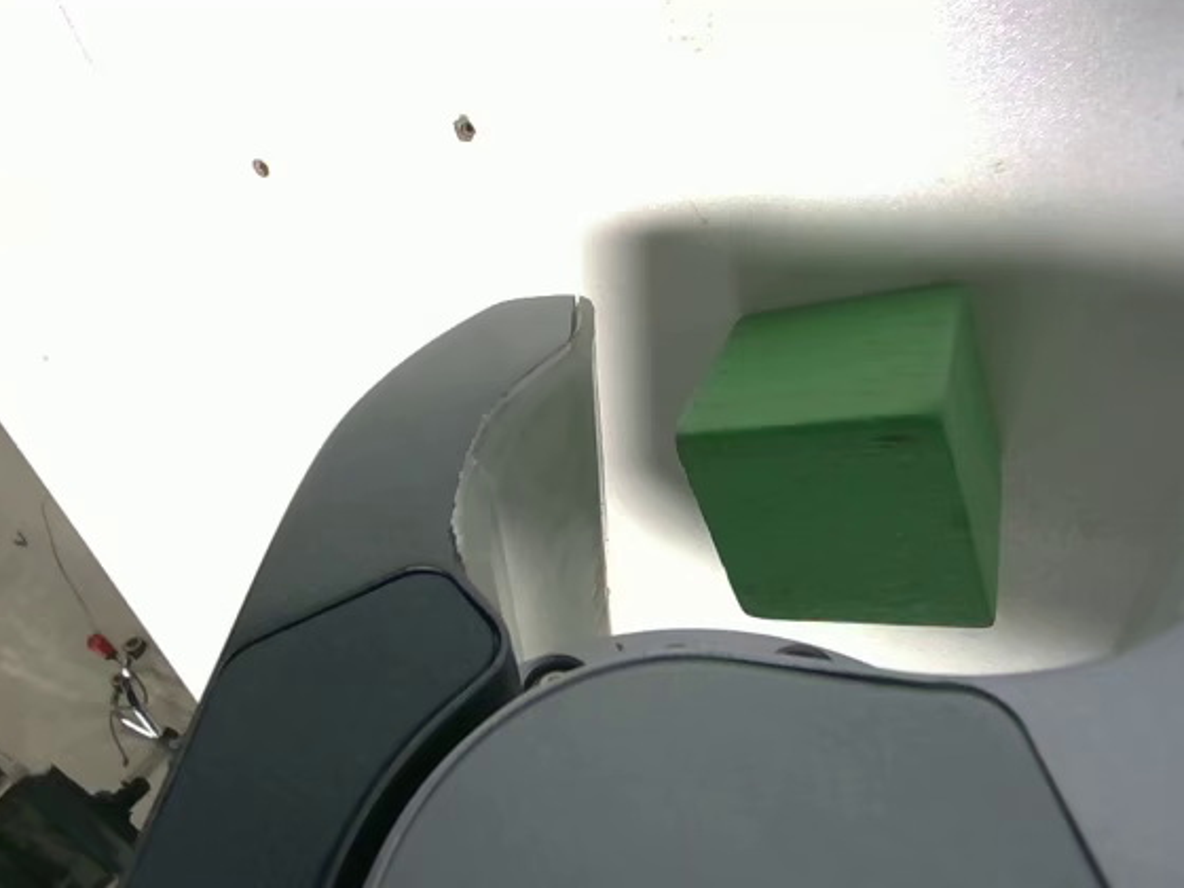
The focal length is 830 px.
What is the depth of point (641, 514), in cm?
19.9
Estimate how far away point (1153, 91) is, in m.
0.111
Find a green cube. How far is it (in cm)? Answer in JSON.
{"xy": [846, 455], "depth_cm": 11.7}
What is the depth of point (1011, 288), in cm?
13.3
